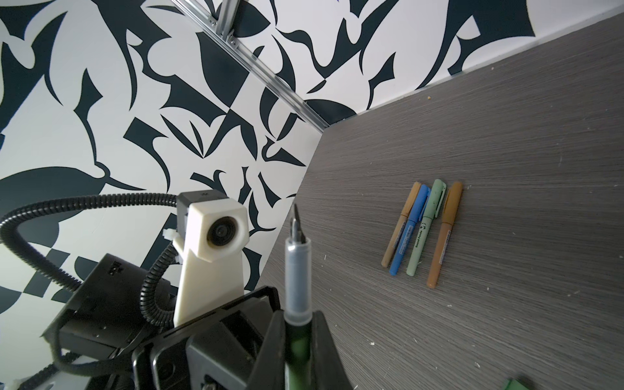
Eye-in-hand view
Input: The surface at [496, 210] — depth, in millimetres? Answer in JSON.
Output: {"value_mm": 259}
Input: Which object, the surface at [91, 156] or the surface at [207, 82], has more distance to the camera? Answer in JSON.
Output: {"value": "surface at [207, 82]"}
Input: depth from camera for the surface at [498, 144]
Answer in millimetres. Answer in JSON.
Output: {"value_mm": 291}
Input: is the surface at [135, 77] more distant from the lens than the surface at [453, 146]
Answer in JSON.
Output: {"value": true}
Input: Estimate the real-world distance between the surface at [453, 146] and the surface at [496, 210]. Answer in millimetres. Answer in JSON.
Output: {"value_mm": 122}
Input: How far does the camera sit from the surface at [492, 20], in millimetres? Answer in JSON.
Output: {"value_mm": 342}
